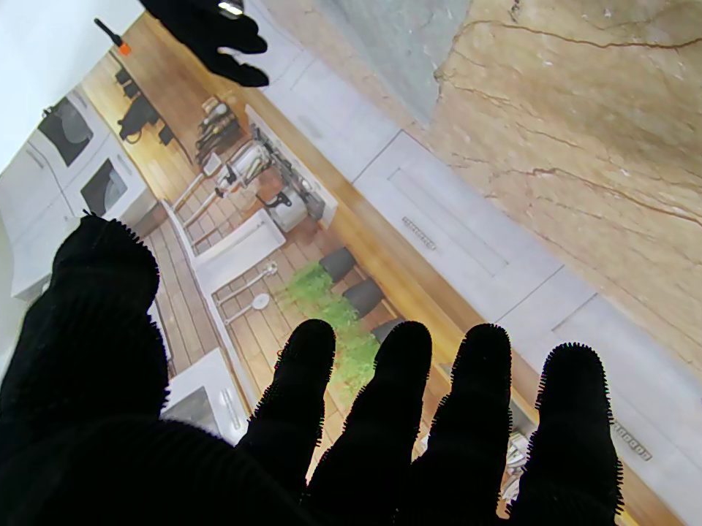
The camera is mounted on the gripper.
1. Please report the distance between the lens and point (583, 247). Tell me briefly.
I'd estimate 42.0 cm.
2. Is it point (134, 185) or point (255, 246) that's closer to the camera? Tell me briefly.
Going with point (255, 246).
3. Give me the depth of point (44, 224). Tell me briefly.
Point (44, 224) sits about 100.3 cm away.
